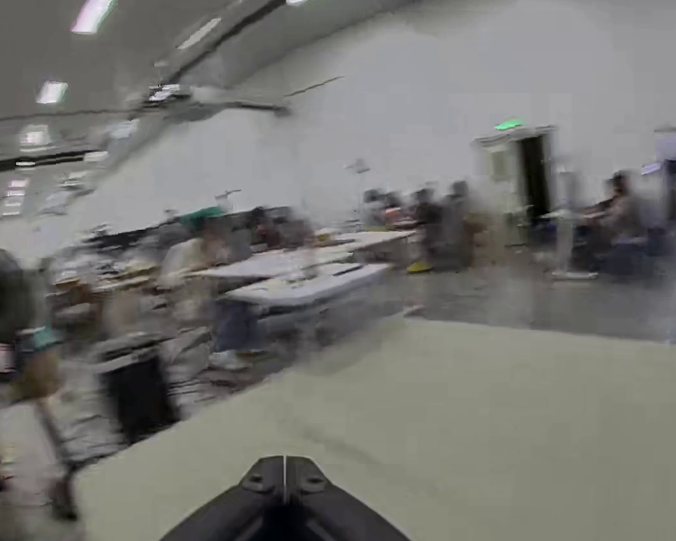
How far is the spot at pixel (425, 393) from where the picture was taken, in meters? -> Roughly 0.981 meters.
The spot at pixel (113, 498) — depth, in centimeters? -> Roughly 60.2 centimeters.
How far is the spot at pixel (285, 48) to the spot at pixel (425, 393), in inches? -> Roughly 370.9 inches.
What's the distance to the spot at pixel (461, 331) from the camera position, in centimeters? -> Roughly 143.5 centimeters.
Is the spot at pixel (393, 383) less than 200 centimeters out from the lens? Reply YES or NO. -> YES.
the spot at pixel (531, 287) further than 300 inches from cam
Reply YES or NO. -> NO.
